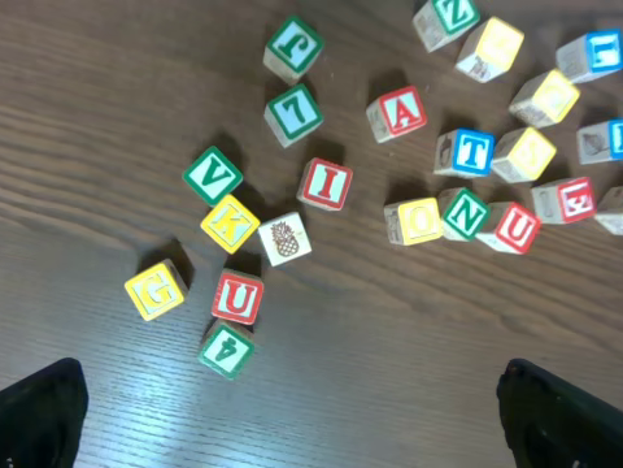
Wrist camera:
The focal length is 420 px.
the yellow-faced cube at pixel (229, 222) observed depth - 287mm
the yellow cube at pixel (413, 220) observed depth - 305mm
sideways alignment to the yellow cube at pixel (413, 220) - 90mm to the right
the yellow-faced cube at pixel (229, 222) lateral offset - 40mm to the left
